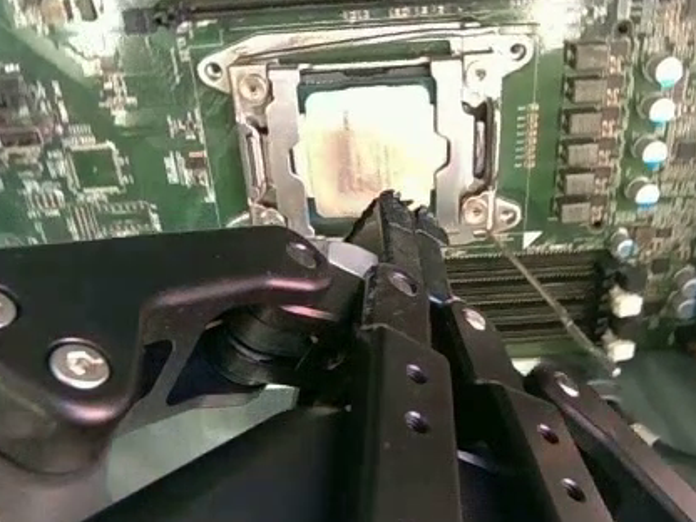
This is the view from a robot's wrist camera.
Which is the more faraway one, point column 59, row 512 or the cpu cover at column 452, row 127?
The cpu cover at column 452, row 127
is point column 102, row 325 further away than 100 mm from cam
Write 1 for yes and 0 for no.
0
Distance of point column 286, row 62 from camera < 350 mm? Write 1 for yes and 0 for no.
1
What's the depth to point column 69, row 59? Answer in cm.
20.6 cm
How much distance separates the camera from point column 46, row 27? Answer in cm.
20.1 cm
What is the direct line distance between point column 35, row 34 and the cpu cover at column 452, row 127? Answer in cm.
13.1 cm
